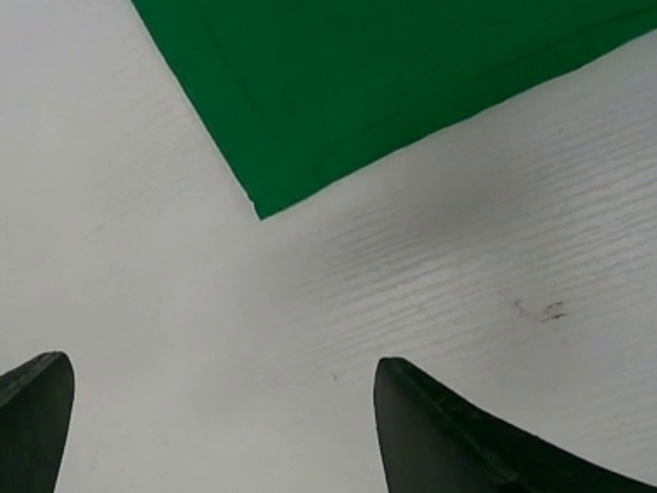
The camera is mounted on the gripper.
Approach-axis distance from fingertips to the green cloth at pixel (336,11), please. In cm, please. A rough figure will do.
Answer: approx. 13cm
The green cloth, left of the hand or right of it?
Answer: right
